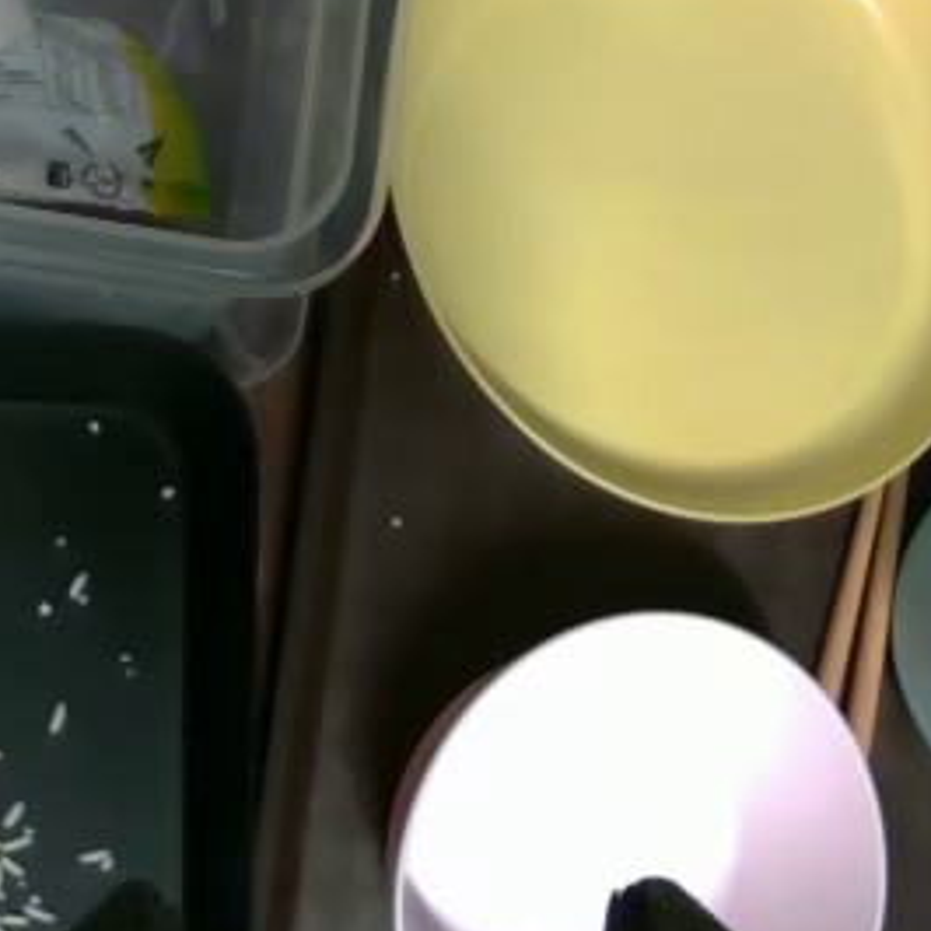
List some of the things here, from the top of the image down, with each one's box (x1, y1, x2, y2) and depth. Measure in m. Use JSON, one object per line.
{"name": "wooden chopstick", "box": [847, 476, 906, 756], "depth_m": 0.315}
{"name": "wooden chopstick", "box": [816, 486, 889, 707], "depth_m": 0.315}

